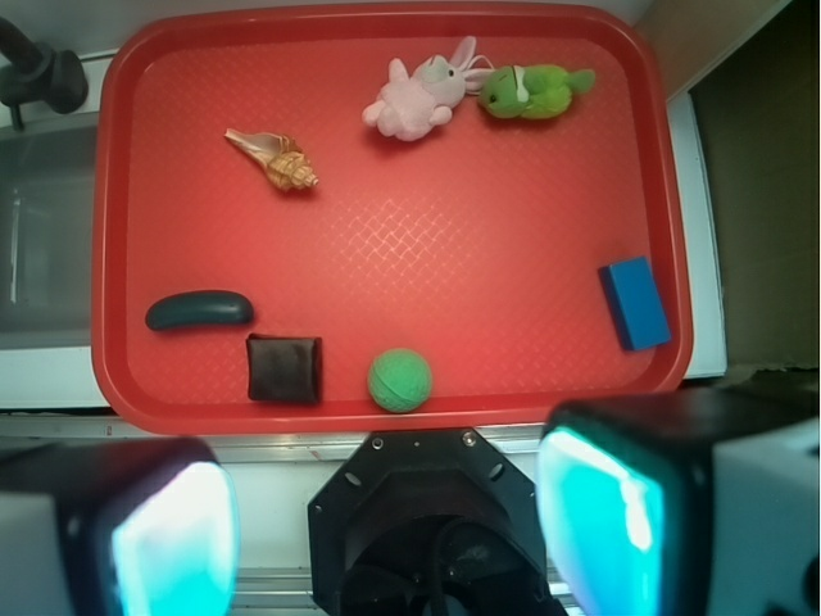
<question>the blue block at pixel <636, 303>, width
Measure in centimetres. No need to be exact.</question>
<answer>3 centimetres</answer>
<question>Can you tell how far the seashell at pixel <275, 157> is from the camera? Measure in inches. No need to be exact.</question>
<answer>11 inches</answer>
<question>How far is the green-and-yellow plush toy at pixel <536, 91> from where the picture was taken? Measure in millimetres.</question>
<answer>269 millimetres</answer>
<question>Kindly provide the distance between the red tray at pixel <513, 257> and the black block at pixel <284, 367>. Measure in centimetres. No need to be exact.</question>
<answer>17 centimetres</answer>
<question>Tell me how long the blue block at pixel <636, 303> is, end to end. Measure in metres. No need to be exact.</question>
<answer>0.06 metres</answer>
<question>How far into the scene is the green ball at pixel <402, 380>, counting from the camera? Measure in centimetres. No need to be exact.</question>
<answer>25 centimetres</answer>
